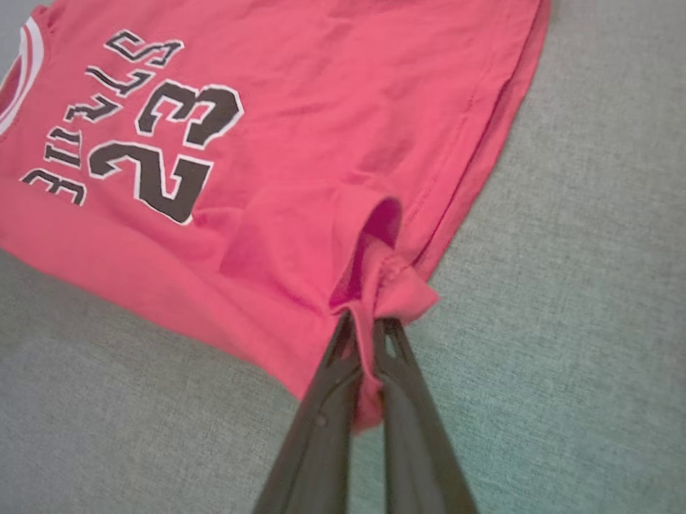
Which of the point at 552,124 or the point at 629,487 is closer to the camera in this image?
the point at 629,487

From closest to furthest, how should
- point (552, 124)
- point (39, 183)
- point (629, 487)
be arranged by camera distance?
point (629, 487) < point (552, 124) < point (39, 183)

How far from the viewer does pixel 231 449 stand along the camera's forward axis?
0.520 ft

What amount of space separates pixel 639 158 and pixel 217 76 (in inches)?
9.53

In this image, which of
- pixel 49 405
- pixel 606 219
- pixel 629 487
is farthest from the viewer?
pixel 49 405

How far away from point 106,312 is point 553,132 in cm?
25.5

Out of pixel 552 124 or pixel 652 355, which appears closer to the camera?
pixel 652 355

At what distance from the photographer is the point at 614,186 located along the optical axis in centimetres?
15.2

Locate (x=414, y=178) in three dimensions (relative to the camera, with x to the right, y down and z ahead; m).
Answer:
(0.035, -0.038, 0.172)

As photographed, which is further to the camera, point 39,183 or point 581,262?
point 39,183

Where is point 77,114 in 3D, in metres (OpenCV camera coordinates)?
(-0.188, -0.101, 0.262)

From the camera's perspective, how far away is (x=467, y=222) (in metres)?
0.162

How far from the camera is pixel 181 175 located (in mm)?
211

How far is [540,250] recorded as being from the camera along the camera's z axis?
15.0 cm

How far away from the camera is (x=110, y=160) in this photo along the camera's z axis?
0.233 metres

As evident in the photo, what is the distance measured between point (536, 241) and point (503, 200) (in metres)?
0.024

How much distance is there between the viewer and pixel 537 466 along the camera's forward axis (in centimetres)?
12.5

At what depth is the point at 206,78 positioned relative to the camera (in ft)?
0.787

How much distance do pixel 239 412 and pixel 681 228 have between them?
0.212 metres

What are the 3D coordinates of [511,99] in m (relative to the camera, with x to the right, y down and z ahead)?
(0.086, -0.080, 0.180)

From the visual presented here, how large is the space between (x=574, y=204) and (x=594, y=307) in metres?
0.047

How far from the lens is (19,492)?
0.622 ft

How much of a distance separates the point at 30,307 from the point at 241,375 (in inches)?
6.19
